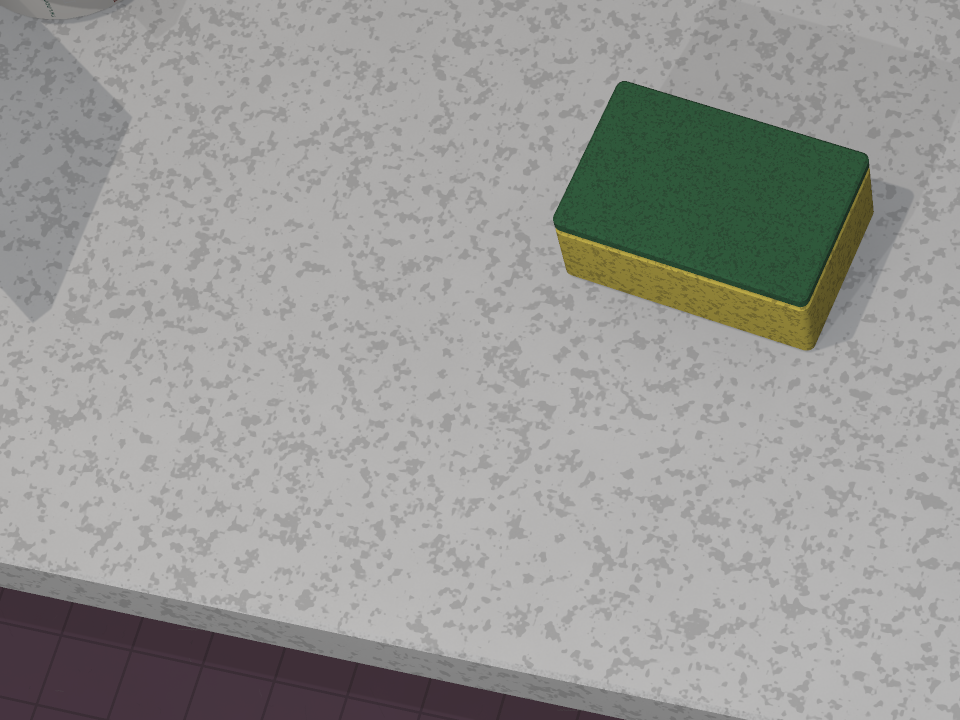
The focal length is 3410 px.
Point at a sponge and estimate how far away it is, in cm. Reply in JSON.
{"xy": [715, 214], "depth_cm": 120.7}
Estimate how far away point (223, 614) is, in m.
1.217
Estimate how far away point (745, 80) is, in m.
1.278
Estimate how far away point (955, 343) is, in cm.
121.5
